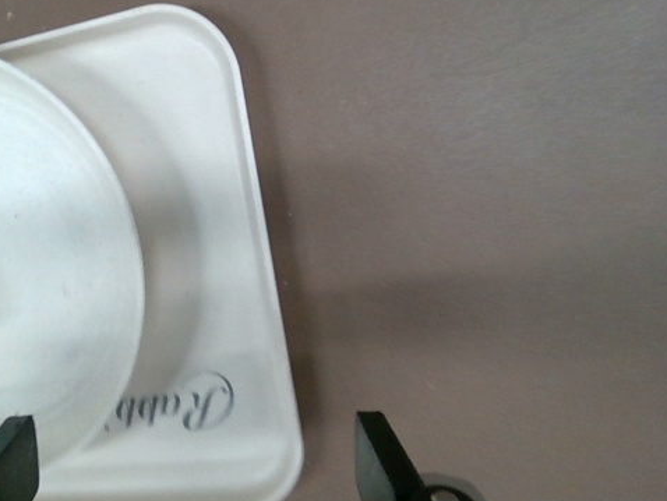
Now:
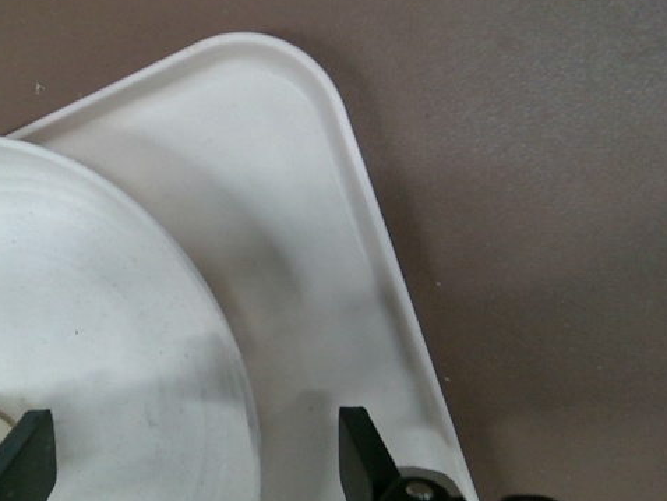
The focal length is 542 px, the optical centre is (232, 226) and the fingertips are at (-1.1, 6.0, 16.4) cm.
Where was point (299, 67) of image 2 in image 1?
[215, 41]
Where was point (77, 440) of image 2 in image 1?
[5, 300]
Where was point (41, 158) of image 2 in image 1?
[8, 73]
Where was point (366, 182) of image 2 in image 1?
[250, 147]
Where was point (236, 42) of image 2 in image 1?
[172, 12]
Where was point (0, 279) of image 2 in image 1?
out of view
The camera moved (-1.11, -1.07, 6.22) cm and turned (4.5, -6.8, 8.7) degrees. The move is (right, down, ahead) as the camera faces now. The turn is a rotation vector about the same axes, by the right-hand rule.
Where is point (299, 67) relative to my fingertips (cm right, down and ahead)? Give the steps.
In image 1: (215, 41)
Lens distortion: small
Without the rotation = (215, 41) rotated by (-4.5, 6.8, -8.7) degrees = (255, 87)
Parallax in x = 255 − 299 = -44 px
Pixels from centre = 255 − 232 = 23 px
Depth = (focal length × move right − pixels from centre × move ahead) / parallax = (542 × (-1.11) − 23 × 6.22) / (-44) = (-601.62 − 143.06) / (-44) = -744.68 / (-44) = 16.9 cm
Right of the camera = (x − centre x) × depth / focal length = (299 − 232) × 16.9 / 542 = 2.1 cm
Down from the camera = (y − centre y) × depth / focal length = (67 − 226) × 16.9 / 542 = -5.0 cm
From the fingertips = (right, down, depth) − fingertips = (2.1, -5.0, 16.9) − (-1.1, 6.0, 16.4) = (3.2, -11.0, 0.5) cm
Is that point where the fingertips would close? no
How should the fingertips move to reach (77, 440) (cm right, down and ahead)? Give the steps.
In image 1: (5, 300)
Lens distortion: small
Without the rotation = (5, 300) rotated by (-4.5, 6.8, -8.7) degrees = (91, 368)
Parallax in y = 368 − 440 = -72 px
Pixels from centre = 368 − 226 = 142 px
Depth = (focal length × move down − pixels from centre × move ahead) / parallax = (542 × (-1.07) − 142 × 6.22) / (-72) = (-579.94 − 883.24) / (-72) = -1463.18 / (-72) = 20.3 cm
Right of the camera = (x − centre x) × depth / focal length = (77 − 232) × 20.3 / 542 = -5.8 cm
Down from the camera = (y − centre y) × depth / focal length = (440 − 226) × 20.3 / 542 = 8.0 cm
From the fingertips = (right, down, depth) − fingertips = (-5.8, 8.0, 20.3) − (-1.1, 6.0, 16.4) = (-4.7, 2.0, 3.9) cm
Is that point where the fingertips would close? no
